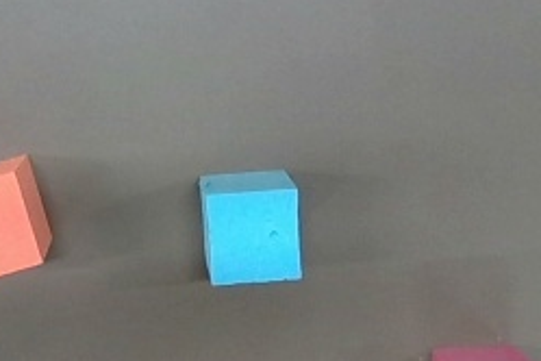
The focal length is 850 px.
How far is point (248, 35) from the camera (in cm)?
56.8
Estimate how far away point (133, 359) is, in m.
0.60
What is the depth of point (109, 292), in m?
0.60
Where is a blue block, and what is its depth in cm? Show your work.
Pixel: (250, 207)
Endpoints: (205, 230), (298, 224)
Apparent size = sqrt((298 - 205)**2 + (230 - 224)**2) = 93 px
True size ~ 5.8 cm
Depth = focal length * true size / apparent size = 850 * 5.8 / 93 = 53.0 cm
